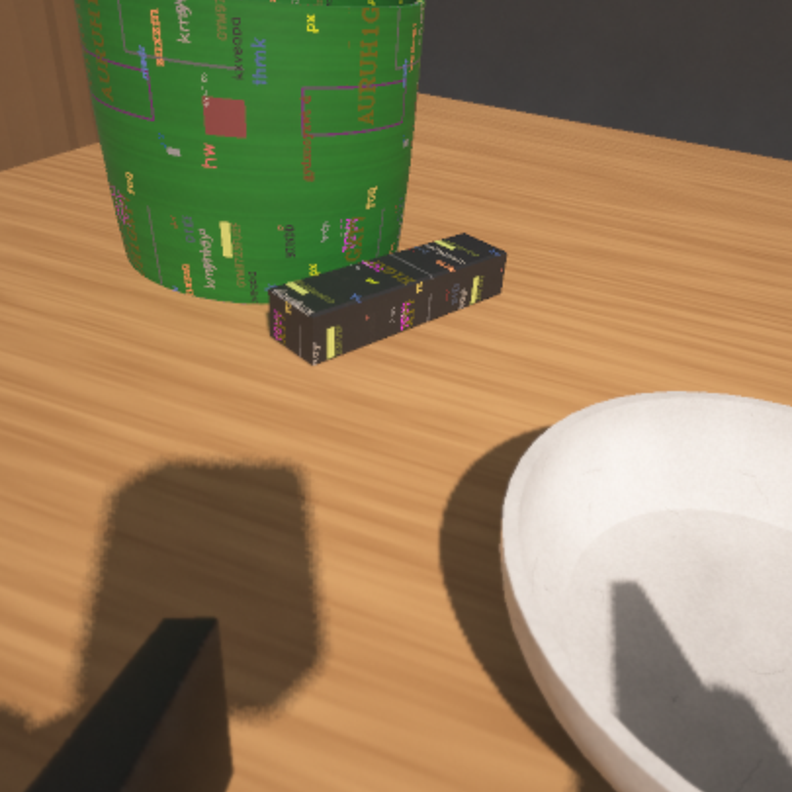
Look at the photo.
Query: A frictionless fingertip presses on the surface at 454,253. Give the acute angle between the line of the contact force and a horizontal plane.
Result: 90 degrees
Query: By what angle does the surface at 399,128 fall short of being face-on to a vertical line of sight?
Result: 88 degrees
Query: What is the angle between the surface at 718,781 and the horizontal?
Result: 0 degrees
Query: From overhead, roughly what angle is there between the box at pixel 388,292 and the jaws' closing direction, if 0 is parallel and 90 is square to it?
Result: 45 degrees
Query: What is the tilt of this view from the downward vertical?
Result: 56 degrees
